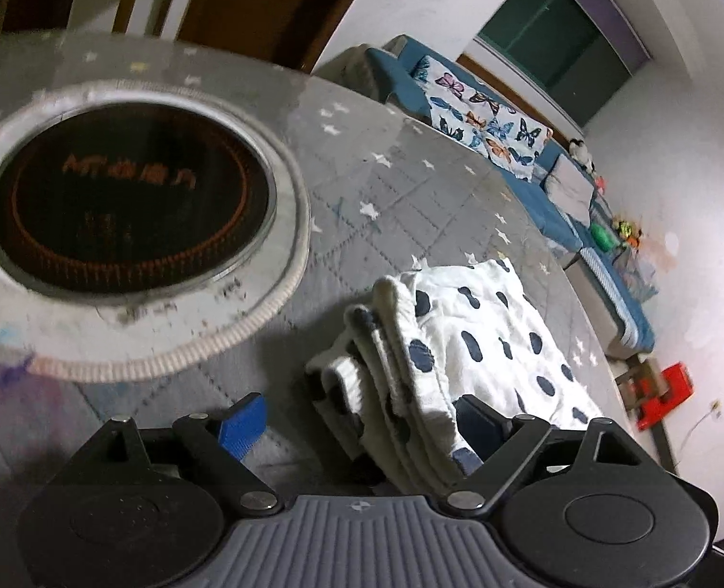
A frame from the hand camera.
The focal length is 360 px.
1. What's the camera's distance to pixel (226, 25) (inches)? Just the number.
62.4
2. Depth reading at the spotted garment @ (479, 340) (inches)? Just the number.
7.8
3. How far do you reckon pixel (397, 201) is from the spotted garment @ (479, 340) (inches)? Just the number.
8.0
4. Checking: how far is pixel (582, 194) from my camera right now (inches)? Just the number.
98.6
5. Distance, pixel (77, 341) to pixel (355, 278) (inches)? Just the number.
7.3
